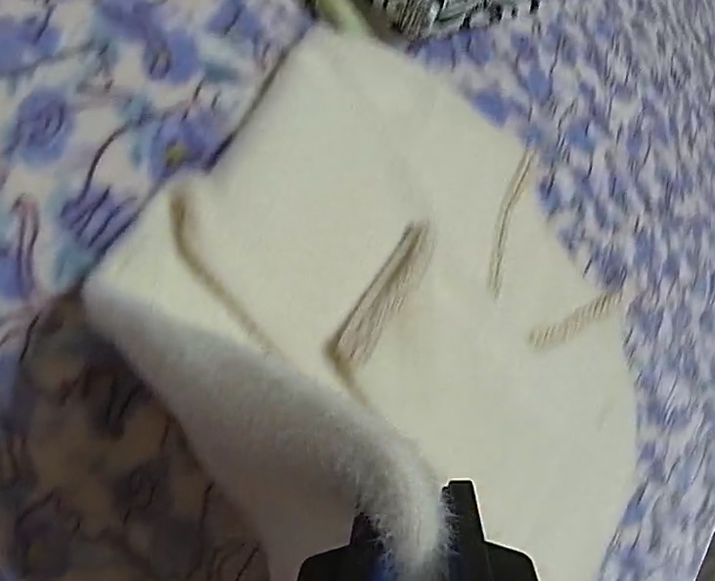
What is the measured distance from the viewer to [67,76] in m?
0.327

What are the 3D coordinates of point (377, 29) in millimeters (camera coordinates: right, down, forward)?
(13, -207, 447)

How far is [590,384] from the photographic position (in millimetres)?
592

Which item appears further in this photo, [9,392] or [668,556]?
[668,556]

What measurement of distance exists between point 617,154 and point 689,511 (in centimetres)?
52.1

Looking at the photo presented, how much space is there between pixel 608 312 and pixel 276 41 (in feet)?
1.444

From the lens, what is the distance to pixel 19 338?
29.8cm

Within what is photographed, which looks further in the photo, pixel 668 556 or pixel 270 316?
pixel 668 556

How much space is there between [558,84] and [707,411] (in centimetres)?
53.9

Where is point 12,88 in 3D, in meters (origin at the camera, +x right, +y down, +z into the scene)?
(-0.207, -0.124, 0.303)

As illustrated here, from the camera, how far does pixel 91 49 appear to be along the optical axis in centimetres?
33.7

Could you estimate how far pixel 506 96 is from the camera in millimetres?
569

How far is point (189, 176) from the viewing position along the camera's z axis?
35.8cm

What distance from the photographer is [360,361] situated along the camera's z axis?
42.4 centimetres

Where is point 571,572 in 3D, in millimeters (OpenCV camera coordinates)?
(220, 290, 544)

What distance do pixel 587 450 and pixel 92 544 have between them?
48.4cm

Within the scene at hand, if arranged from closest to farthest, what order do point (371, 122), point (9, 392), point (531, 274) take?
point (9, 392) < point (371, 122) < point (531, 274)

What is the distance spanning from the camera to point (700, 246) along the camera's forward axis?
835 mm

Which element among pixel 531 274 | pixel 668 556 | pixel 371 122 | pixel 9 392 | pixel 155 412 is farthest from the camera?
pixel 668 556

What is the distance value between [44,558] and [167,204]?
223mm

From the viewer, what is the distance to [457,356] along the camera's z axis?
48.0 centimetres

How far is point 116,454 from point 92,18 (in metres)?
0.275

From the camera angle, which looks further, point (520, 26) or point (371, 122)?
point (520, 26)
